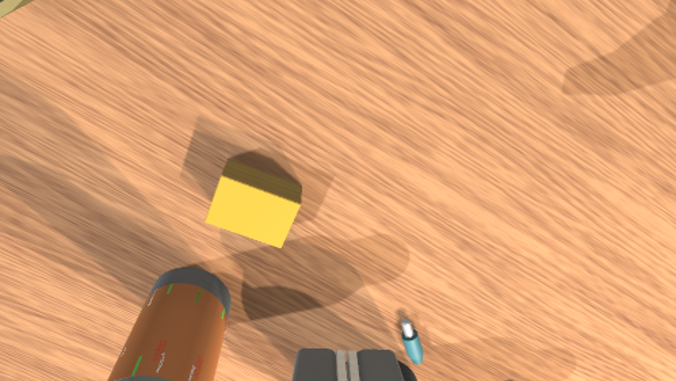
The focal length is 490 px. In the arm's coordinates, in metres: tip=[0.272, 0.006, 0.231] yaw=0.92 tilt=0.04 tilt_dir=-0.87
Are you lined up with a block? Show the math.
Block: pixel (255, 204)
Where the gripper would land: (331, 159)
Gap right in the picture ≈ -0.036 m
Gap up in the picture ≈ -0.015 m
Picture right, in the arm's axes = (cos(yaw), sin(yaw)) = (cos(0.92), sin(0.92)) = (0.606, 0.796)
Picture up, in the arm's axes = (-sin(yaw), cos(yaw)) = (-0.796, 0.606)
Move = gap right × picture right + gap up × picture up = -0.036 × (0.606, 0.796) + (-0.015) × (-0.796, 0.606) = (-0.010, -0.038) m
Target = tip + move = (0.272, 0.006) + (-0.010, -0.038) = (0.262, -0.032) m
Length of the move = √((-0.010)² + (-0.038)²) = 0.039 m
Lined up (within 0.02 m)? 0.039 ≥ 0.02, so no
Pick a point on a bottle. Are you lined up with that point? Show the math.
Bottle: pixel (165, 362)
Where the gripper would land: (331, 159)
Gap right in the picture ≈ -0.071 m
Gap up in the picture ≈ -0.070 m
Picture right, in the arm's axes = (cos(yaw), sin(yaw)) = (cos(0.92), sin(0.92)) = (0.606, 0.796)
Picture up, in the arm's axes = (-sin(yaw), cos(yaw)) = (-0.796, 0.606)
Move = gap right × picture right + gap up × picture up = -0.071 × (0.606, 0.796) + (-0.070) × (-0.796, 0.606) = (0.013, -0.099) m
Target = tip + move = (0.272, 0.006) + (0.013, -0.099) = (0.285, -0.093) m
Length of the move = √(0.013² + (-0.099)²) = 0.100 m
Lined up (within 0.02 m)? 0.100 ≥ 0.02, so no
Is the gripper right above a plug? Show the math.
Plug: pixel (412, 342)
Where the gripper would land: (331, 159)
Gap right in the picture ≈ 0.052 m
Gap up in the picture ≈ -0.111 m
Picture right, in the arm's axes = (cos(yaw), sin(yaw)) = (cos(0.92), sin(0.92)) = (0.606, 0.796)
Picture up, in the arm's axes = (-sin(yaw), cos(yaw)) = (-0.796, 0.606)
Move = gap right × picture right + gap up × picture up = 0.052 × (0.606, 0.796) + (-0.111) × (-0.796, 0.606) = (0.120, -0.026) m
Target = tip + move = (0.272, 0.006) + (0.120, -0.026) = (0.392, -0.020) m
Length of the move = √(0.120² + (-0.026)²) = 0.123 m
Lined up (within 0.02 m)? 0.123 ≥ 0.02, so no
